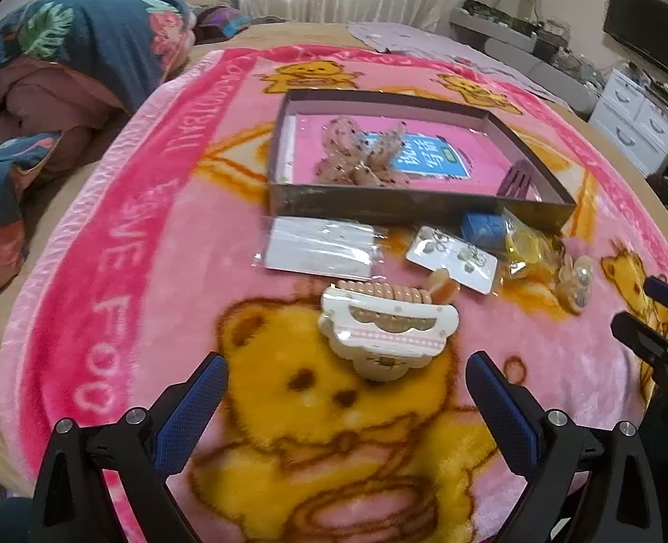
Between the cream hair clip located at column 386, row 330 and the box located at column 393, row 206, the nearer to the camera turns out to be the cream hair clip.
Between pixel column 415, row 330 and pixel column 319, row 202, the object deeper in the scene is pixel column 319, row 202.
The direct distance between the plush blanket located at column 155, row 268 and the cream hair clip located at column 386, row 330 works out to 17.3 cm.
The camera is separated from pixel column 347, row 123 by 25.0 cm.
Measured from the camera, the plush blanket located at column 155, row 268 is 19.3 cm away.
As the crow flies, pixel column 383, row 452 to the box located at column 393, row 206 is 16.6 cm.
